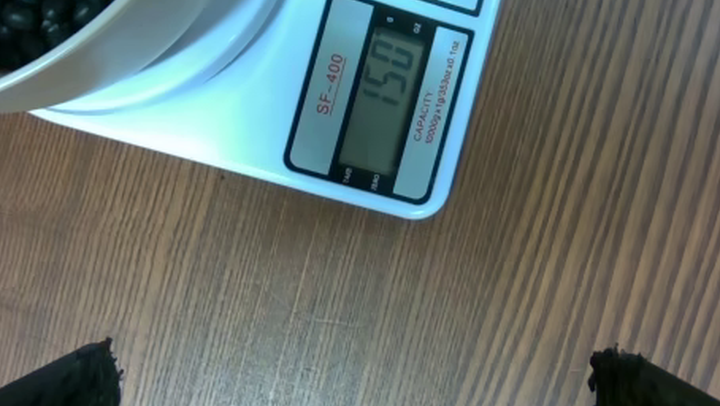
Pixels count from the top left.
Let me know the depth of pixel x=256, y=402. It's roughly 21.0 centimetres from the lens.
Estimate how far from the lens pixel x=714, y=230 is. Its depth is about 20.1 centimetres.
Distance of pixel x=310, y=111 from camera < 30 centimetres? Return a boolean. True
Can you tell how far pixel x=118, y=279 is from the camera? I'd estimate 21.1 centimetres.
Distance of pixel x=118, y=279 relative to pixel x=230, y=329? Around 5.0 centimetres, point to point.
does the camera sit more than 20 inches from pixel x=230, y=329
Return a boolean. False
